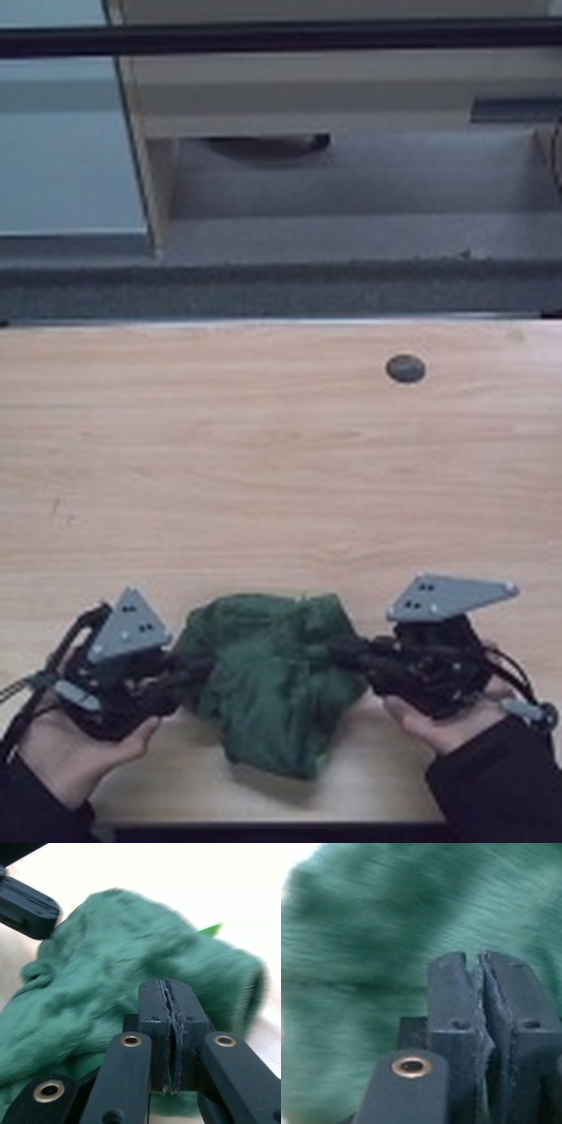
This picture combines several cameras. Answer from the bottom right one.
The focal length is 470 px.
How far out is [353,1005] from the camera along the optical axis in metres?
0.110

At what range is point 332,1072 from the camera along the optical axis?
105 millimetres

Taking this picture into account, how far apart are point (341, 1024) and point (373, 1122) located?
2.02 inches

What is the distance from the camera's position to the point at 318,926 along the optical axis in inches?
4.30

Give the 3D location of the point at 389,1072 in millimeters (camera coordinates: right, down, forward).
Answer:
(-5, 13, 68)

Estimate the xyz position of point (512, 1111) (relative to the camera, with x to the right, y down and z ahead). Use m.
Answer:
(0.015, 0.021, 0.077)

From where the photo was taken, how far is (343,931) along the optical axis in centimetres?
11.0

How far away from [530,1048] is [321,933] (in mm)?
58

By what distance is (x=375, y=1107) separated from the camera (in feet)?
0.200

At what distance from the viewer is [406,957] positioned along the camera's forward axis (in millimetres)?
115

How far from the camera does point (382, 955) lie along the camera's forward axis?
11.3cm

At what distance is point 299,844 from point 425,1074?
173 mm

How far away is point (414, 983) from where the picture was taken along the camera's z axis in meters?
0.114

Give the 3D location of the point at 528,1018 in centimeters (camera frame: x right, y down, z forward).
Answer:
(1.7, 0.6, 7.6)

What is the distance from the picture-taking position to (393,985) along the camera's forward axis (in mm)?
113

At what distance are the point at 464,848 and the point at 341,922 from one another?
61 millimetres

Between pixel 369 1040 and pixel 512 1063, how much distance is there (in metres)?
0.042
